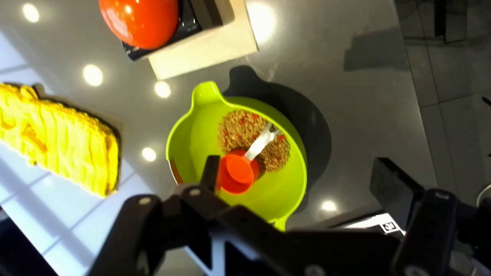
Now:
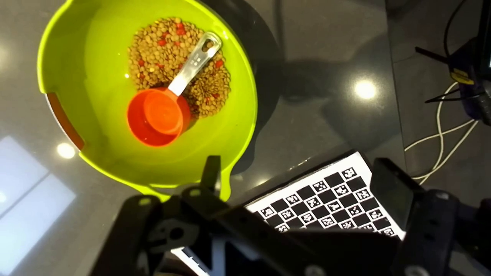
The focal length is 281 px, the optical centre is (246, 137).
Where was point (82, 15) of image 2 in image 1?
[194, 113]
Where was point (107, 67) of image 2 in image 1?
[204, 137]
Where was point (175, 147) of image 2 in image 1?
[248, 193]
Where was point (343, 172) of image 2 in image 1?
[384, 225]
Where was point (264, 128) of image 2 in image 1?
[316, 182]
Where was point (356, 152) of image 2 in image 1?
hidden
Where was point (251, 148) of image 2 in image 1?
[306, 198]
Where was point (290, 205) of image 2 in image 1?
hidden
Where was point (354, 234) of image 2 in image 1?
on the gripper
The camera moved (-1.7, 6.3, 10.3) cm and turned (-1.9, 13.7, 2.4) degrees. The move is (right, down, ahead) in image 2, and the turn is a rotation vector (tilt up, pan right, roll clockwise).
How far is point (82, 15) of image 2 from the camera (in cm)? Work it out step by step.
In image 1: (194, 113)
Lens distortion: small
With the camera's turn undone = (194, 113) rotated by (1.9, -13.7, -2.4) degrees = (118, 105)
Parallax in y = 105 − 15 = 90 px
Pixels from centre = 105 − 137 = -32 px
Depth = (focal length × move down − pixels from centre × move ahead) ÷ parallax = (281 × 6.3 − (-32) × 10.3) ÷ 90 = (1770.3 − (-329.6)) ÷ 90 = 2099.9 ÷ 90 = 23.3 cm
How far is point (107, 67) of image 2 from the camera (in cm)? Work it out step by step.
In image 1: (204, 137)
Lens distortion: small
With the camera's turn undone = (204, 137) rotated by (1.9, -13.7, -2.4) degrees = (131, 131)
Parallax in y = 131 − 67 = 64 px
Pixels from centre = 131 − 137 = -6 px
Depth = (focal length × move down − pixels from centre × move ahead) ÷ parallax = (281 × 6.3 − (-6) × 10.3) ÷ 64 = (1770.3 − (-61.8)) ÷ 64 = 1832.1 ÷ 64 = 28.6 cm
